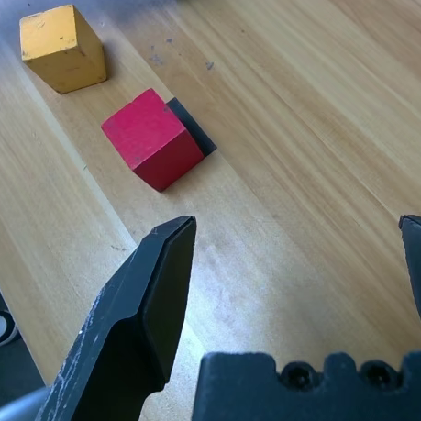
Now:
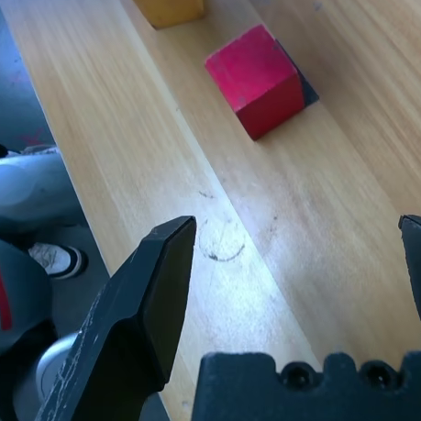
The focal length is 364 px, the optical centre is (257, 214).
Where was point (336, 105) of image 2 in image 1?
[232, 153]
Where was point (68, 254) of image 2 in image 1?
[4, 319]
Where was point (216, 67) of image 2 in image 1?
[112, 129]
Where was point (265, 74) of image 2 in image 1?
[158, 133]
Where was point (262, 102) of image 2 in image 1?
[159, 158]
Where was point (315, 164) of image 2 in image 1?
[218, 209]
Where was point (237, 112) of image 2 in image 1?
[134, 169]
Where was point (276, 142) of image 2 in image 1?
[181, 192]
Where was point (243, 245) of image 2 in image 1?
hidden
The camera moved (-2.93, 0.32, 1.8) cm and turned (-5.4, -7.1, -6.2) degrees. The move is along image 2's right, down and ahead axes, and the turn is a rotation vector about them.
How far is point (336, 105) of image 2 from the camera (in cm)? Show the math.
Same point in image 1: (232, 153)
Lens distortion: small
Without the rotation = (232, 153) rotated by (5.4, 7.1, 6.2) degrees = (286, 117)
Disparity in x = 286 - 336 = -50 px
Pixels from centre = 286 - 257 = 29 px
Depth = (focal length × move right - pixels from centre × move ahead) / disparity = (364 × (-2.93) - 29 × 1.8) / (-50) = (-1066.52 - 52.2) / (-50) = -1118.72 / (-50) = 22.4 cm
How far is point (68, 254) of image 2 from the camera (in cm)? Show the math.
Same point in image 1: (4, 319)
Lens distortion: small
Without the rotation = (4, 319) rotated by (5.4, 7.1, 6.2) degrees = (63, 254)
Disparity in x = 63 - 68 = -5 px, too small to triangulate
Depth ≈ 122.0 cm
